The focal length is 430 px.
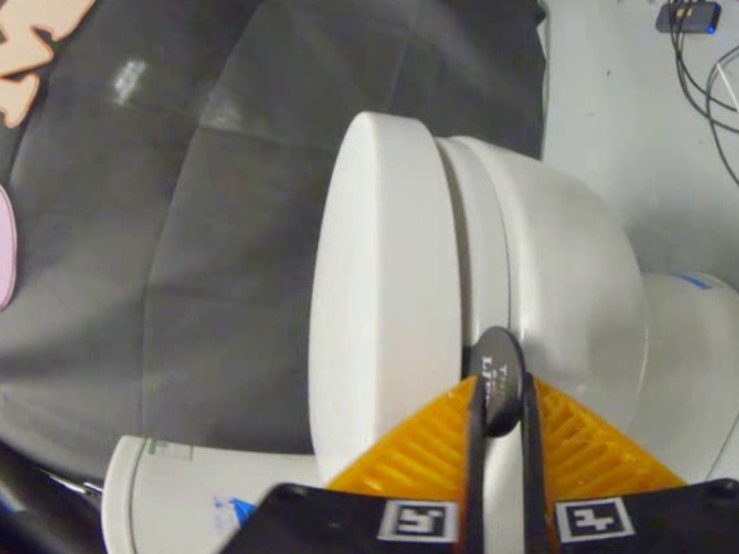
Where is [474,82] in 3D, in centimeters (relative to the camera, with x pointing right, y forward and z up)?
(19.8, 79.5, 46.3)

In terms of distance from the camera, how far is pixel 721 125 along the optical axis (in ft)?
1.110

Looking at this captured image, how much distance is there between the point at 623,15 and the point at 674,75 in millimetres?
220

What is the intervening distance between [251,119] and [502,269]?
0.670 meters

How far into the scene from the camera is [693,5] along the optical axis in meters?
0.334

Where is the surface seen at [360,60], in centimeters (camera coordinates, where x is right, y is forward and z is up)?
(-4.5, 74.7, 47.2)

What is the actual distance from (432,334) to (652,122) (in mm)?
528

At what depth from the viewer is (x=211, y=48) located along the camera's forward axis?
0.668 m

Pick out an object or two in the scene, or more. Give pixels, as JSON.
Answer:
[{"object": "white toilet lid", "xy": [376, 281]}]

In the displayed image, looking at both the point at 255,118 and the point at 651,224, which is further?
the point at 255,118

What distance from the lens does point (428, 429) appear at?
119 mm

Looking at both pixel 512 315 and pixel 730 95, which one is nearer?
pixel 512 315

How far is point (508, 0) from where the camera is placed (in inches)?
31.41

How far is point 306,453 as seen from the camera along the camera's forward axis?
0.731 meters

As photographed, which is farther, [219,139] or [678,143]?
[219,139]

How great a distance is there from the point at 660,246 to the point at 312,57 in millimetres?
708

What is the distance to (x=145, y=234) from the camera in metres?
0.655

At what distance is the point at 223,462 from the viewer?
0.479 metres
